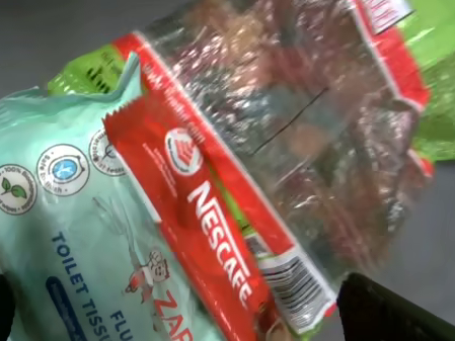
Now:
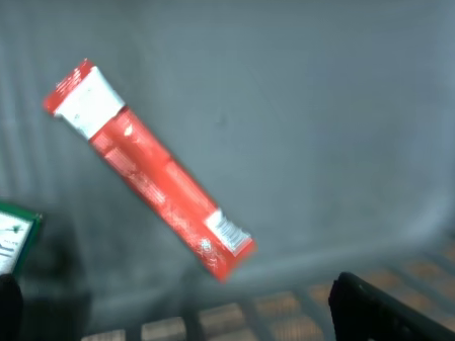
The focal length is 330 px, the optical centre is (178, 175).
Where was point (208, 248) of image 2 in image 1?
out of view
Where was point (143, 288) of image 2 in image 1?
out of view
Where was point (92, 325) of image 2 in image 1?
out of view
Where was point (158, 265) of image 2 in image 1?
out of view
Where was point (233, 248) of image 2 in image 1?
out of view
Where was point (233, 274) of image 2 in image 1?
out of view
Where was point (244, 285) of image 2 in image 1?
out of view
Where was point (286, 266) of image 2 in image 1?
out of view
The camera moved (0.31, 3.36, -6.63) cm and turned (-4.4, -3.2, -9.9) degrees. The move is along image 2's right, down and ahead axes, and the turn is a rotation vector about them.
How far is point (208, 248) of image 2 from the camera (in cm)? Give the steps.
In image 1: out of view, so can't triangulate
Depth ≈ 21.2 cm
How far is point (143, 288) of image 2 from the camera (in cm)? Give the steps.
In image 1: out of view, so can't triangulate
Depth ≈ 21.0 cm
